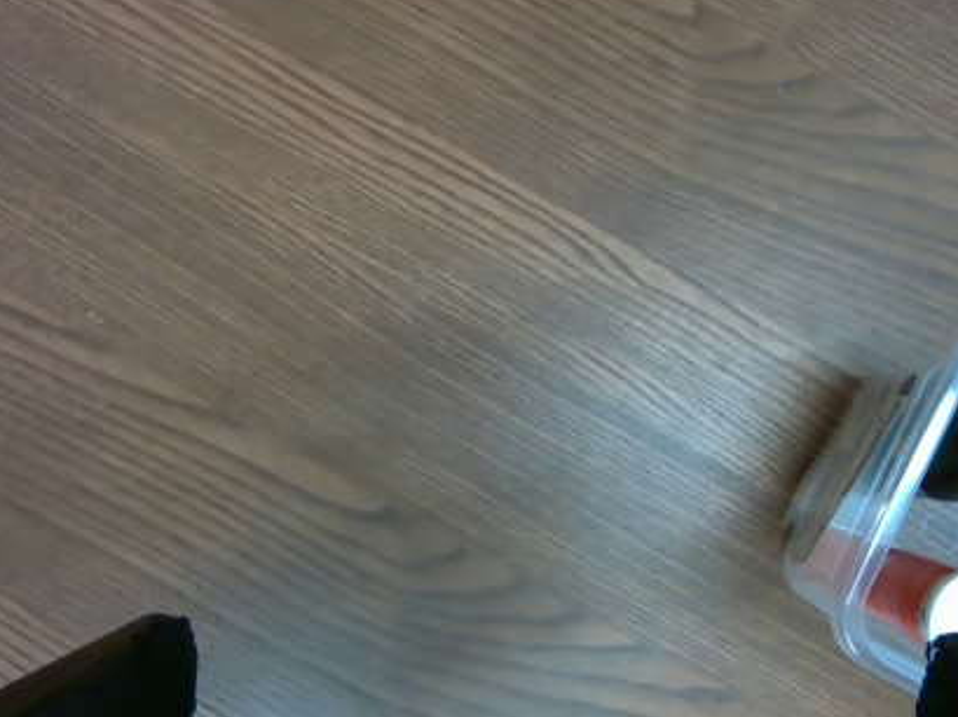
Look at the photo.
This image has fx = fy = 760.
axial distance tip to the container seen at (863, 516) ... 0.160 m
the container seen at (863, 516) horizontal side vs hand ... right
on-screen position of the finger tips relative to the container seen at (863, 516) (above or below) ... below
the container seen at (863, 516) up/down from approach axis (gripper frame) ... 0.092 m down
